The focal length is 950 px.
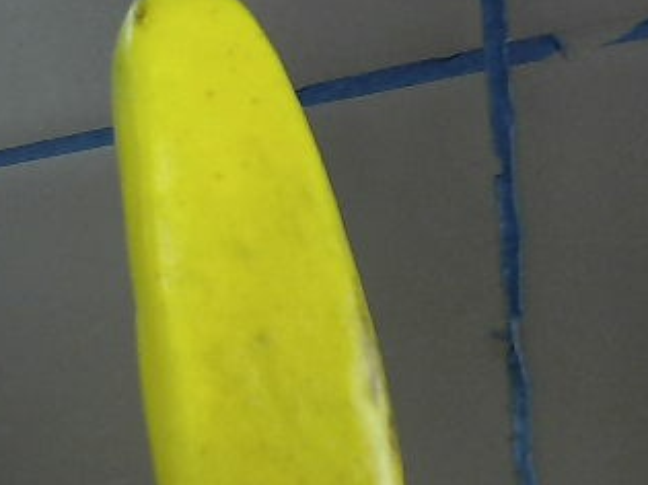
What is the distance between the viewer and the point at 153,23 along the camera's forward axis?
14.6 cm

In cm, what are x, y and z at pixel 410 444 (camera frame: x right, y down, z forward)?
(3.2, 7.7, 37.3)

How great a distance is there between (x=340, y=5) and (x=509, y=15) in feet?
0.25

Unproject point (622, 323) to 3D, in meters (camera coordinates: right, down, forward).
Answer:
(0.102, 0.028, 0.347)

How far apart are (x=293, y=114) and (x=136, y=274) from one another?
3.5 cm

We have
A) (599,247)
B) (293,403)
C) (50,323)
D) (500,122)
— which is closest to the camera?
(293,403)

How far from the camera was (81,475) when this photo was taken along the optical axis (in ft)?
1.45

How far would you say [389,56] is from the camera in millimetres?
406

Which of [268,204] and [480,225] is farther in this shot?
[480,225]

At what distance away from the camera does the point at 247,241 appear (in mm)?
130

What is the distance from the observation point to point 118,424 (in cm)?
43.8

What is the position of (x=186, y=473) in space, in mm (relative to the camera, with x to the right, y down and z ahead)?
(-17, 29, 119)

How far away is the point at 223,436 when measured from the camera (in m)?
0.12

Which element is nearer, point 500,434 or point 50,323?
point 500,434

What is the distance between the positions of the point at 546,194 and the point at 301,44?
0.13 meters

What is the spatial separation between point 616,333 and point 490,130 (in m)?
0.09

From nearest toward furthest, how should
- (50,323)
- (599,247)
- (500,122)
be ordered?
(599,247), (500,122), (50,323)

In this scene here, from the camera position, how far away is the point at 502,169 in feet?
1.23

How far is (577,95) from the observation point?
1.206ft

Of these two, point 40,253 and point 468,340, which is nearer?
point 468,340

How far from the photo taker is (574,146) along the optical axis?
365 millimetres

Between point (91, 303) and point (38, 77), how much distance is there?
0.447 ft
